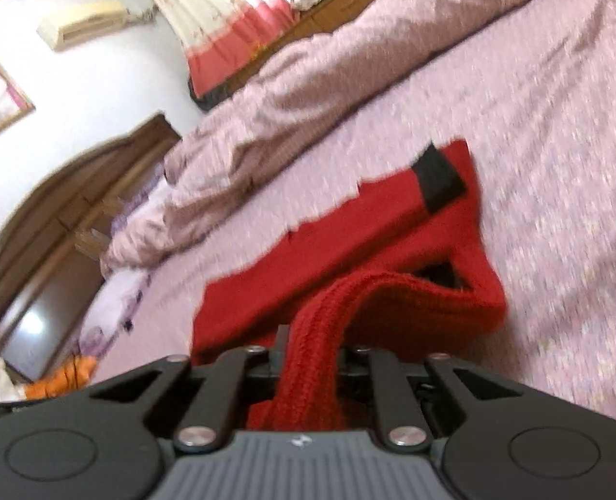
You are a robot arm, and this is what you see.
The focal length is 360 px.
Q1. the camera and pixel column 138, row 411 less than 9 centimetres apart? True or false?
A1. True.

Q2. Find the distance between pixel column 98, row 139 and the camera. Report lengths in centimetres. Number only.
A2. 183.1

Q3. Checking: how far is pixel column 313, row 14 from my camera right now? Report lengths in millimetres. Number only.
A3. 2062

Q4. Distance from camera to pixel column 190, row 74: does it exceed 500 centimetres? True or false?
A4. False.

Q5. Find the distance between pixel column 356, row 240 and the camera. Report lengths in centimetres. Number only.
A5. 34.8

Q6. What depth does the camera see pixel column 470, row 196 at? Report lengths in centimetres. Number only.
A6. 29.6

